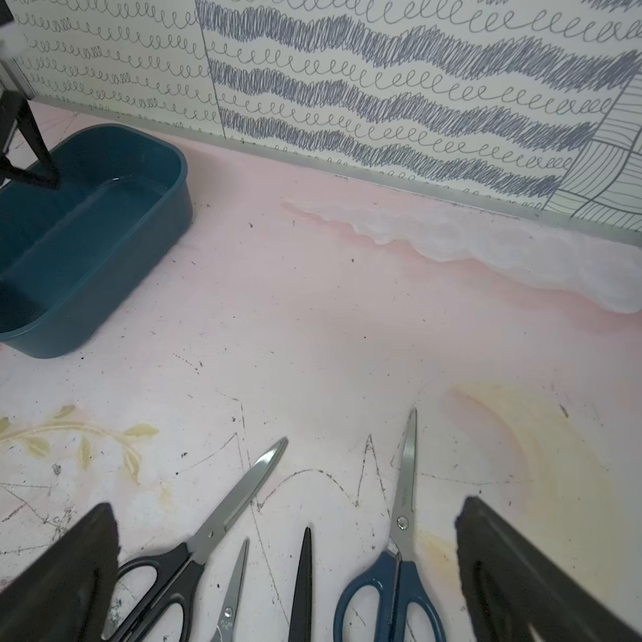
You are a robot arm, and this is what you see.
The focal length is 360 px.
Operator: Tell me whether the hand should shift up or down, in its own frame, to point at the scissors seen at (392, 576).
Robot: Down
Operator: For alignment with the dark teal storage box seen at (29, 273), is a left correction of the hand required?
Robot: Yes
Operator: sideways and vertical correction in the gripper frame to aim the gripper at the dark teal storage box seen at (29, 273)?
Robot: 28.8 cm to the left and 5.4 cm down
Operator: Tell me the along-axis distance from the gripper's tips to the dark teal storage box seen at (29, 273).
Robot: 31.6 cm
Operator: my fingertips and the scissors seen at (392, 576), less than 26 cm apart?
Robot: Yes
